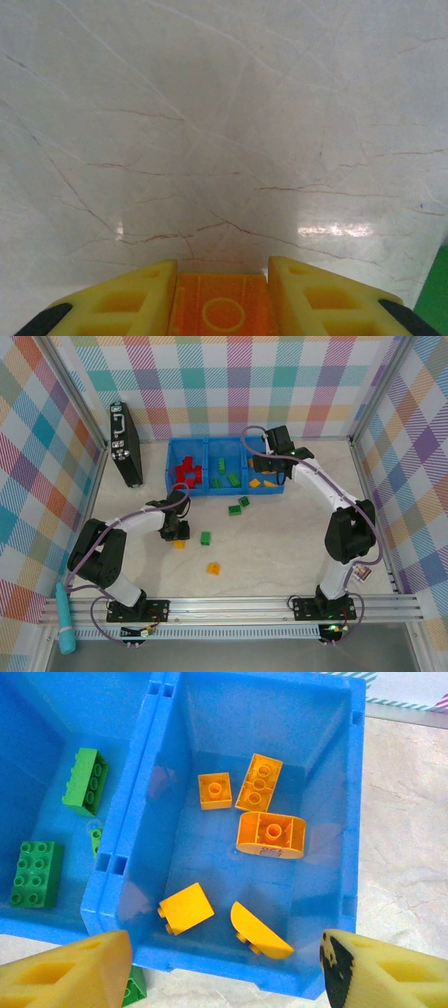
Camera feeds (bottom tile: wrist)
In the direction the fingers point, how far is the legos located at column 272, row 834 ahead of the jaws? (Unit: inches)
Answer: About 6.5 inches.
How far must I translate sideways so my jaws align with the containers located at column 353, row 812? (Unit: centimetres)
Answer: 8.6 centimetres right.
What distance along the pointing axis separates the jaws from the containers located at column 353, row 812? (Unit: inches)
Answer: About 4.1 inches.
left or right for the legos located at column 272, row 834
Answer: Right.
